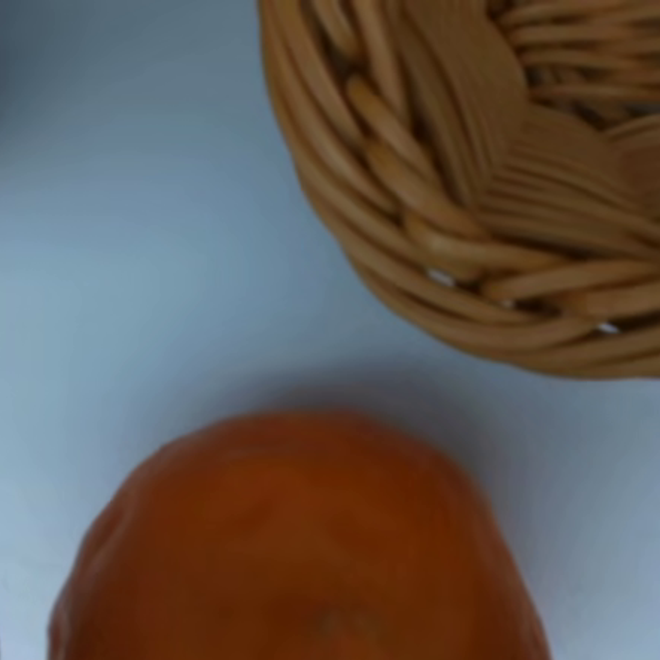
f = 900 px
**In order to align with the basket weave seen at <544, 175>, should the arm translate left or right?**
With respect to the fingers, the basket weave seen at <544, 175> is located on the right.

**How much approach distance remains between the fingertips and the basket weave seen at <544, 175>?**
The along-axis distance from the fingertips to the basket weave seen at <544, 175> works out to 1.5 centimeters.

